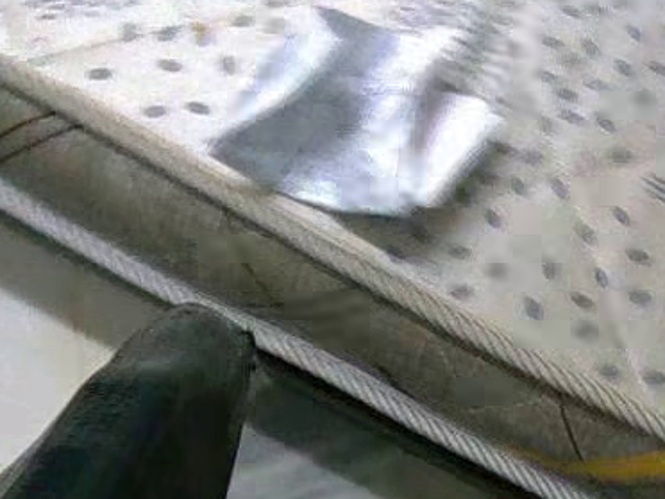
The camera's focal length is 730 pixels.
Input: How wide should I open the fingers to get around the silvery wrapper at x=351, y=109?
Output: 9.7 centimetres
